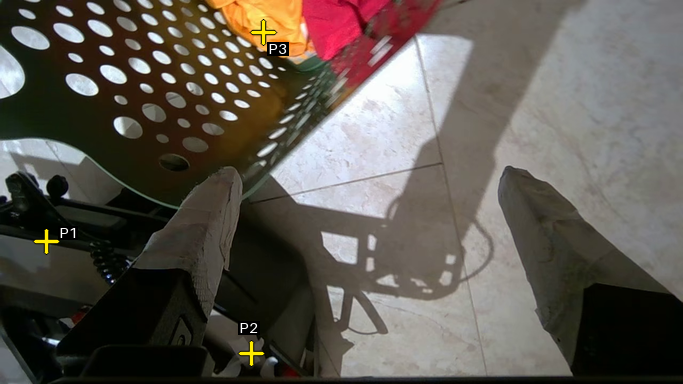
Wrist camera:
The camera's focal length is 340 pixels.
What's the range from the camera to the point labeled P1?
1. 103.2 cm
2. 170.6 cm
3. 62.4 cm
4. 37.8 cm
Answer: 4
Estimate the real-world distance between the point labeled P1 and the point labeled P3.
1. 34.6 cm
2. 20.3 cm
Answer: 1
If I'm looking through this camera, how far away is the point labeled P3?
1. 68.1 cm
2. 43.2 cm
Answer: 2
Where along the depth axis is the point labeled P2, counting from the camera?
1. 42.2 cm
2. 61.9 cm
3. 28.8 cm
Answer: 1
